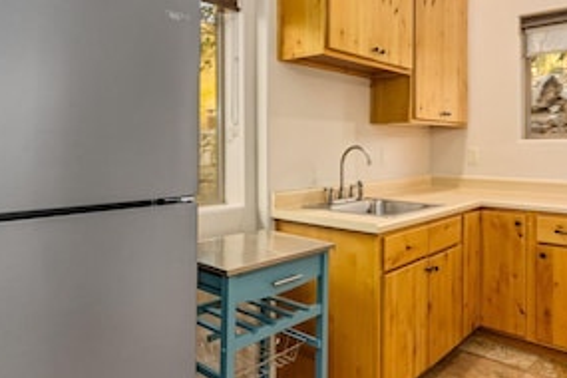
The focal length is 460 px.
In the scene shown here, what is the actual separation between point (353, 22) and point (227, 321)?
1509 millimetres

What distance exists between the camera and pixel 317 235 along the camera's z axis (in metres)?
2.27

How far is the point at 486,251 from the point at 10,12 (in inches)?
106

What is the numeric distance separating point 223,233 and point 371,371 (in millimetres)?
892

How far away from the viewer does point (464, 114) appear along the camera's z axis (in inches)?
130

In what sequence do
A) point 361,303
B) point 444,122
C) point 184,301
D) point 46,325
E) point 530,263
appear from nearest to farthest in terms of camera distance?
point 46,325 → point 184,301 → point 361,303 → point 530,263 → point 444,122

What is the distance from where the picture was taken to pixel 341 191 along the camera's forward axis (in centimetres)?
270

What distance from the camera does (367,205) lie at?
111 inches

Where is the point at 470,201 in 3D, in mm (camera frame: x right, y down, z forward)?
(1092, 59, 2666)

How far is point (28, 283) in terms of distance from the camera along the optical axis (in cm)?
87

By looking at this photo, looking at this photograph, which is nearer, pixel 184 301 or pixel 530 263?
pixel 184 301

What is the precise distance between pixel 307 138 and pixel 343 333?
1.01 metres

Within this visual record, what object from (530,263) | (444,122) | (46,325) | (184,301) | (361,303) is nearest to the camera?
(46,325)

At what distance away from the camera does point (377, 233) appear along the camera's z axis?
2009 millimetres

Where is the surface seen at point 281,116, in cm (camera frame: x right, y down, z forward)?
(-1, -39, 235)

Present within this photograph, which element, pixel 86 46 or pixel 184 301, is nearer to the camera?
pixel 86 46

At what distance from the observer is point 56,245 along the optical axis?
2.94 ft

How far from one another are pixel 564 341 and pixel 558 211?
0.70 metres

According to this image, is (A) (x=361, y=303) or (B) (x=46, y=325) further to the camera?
(A) (x=361, y=303)

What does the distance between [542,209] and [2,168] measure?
2577 millimetres

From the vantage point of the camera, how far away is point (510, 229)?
2.66 meters

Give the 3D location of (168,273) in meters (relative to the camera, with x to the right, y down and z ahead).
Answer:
(-0.27, 0.19, 1.10)

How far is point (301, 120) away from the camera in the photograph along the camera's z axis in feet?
8.08
